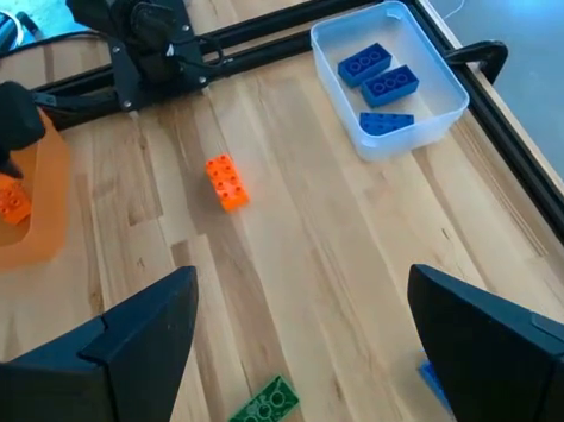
Cutting a strip off one side of this photo to lose the orange-red studded plastic brick seen at x=219, y=167 but keep the blue block seen at x=386, y=88, which side should I cut, left or right?
left

To put a marker next to the orange-red studded plastic brick seen at x=219, y=167 on the side farthest from the blue block seen at x=386, y=88, should it go on the right or left of the orange-red studded plastic brick seen at x=219, y=167 in the photo?
left

